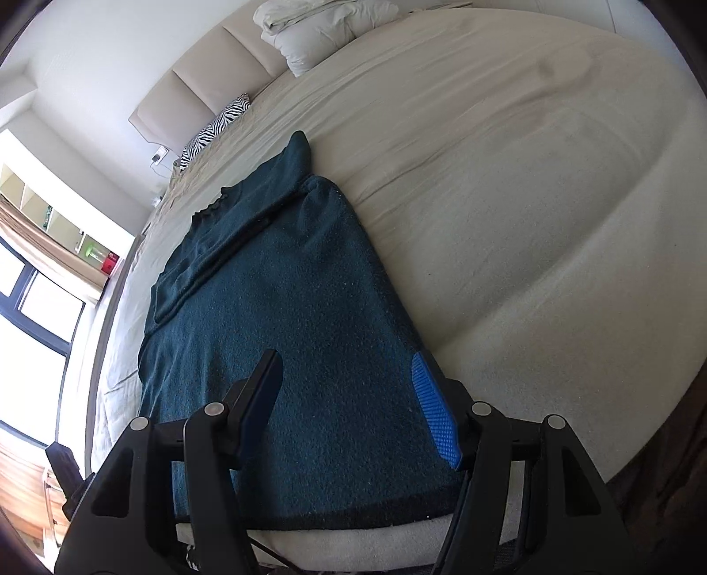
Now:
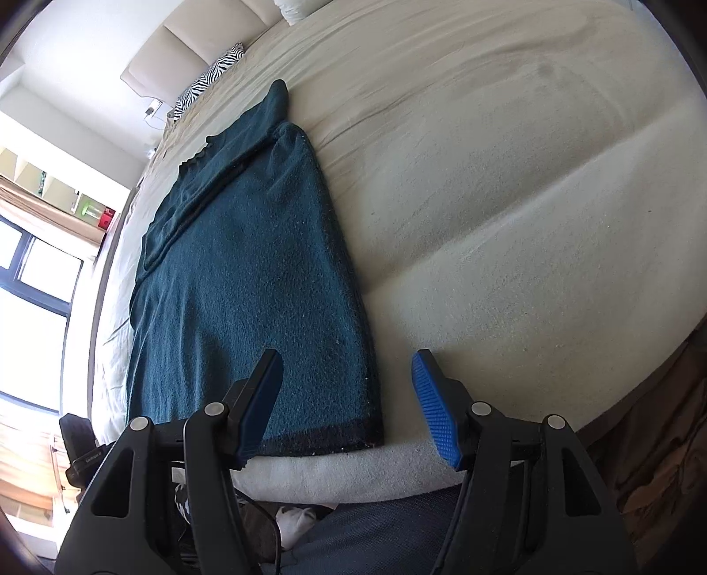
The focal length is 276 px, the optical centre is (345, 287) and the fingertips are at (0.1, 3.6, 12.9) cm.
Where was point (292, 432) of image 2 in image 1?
[362, 505]
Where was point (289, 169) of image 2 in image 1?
[327, 225]
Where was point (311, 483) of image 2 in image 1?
[384, 552]
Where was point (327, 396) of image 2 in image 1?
[405, 466]
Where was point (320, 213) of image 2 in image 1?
[373, 274]
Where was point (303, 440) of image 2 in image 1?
[377, 512]
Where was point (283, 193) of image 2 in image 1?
[323, 251]
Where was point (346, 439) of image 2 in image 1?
[434, 506]
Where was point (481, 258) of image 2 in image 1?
[548, 312]
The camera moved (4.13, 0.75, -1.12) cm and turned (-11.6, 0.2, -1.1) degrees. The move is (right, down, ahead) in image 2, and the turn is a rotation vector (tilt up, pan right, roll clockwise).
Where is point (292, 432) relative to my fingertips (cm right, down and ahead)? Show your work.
In image 1: (362, 505)
Lens distortion: too large to triangulate
Estimated depth ≈ 16.1 cm
Right of the camera ≈ -3.5 cm
Down from the camera ≈ 9.5 cm
From the fingertips = (right, down, depth) - fingertips = (-3.5, 9.5, 16.1) - (0.1, 3.6, 12.9) = (-3.6, 5.9, 3.2) cm
Between the fingers? no
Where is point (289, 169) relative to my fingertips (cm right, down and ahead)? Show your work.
In image 1: (327, 225)
Lens distortion: too large to triangulate
Estimated depth ≈ 26.5 cm
Right of the camera ≈ -5.9 cm
Down from the camera ≈ -12.4 cm
From the fingertips = (right, down, depth) - fingertips = (-5.9, -12.4, 26.5) - (0.1, 3.6, 12.9) = (-6.0, -16.0, 13.6) cm
Between the fingers? no
